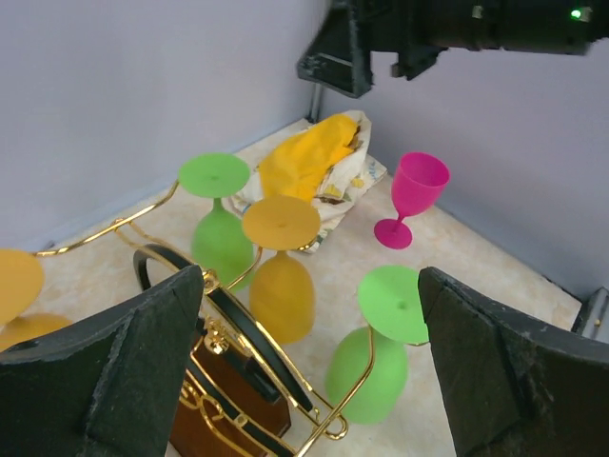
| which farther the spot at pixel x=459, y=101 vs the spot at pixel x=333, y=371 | The spot at pixel x=459, y=101. |
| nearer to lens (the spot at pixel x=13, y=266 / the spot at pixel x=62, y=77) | The spot at pixel x=13, y=266. |
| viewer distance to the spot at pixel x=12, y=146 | 498mm. |
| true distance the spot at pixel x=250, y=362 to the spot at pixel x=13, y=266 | 199mm. |
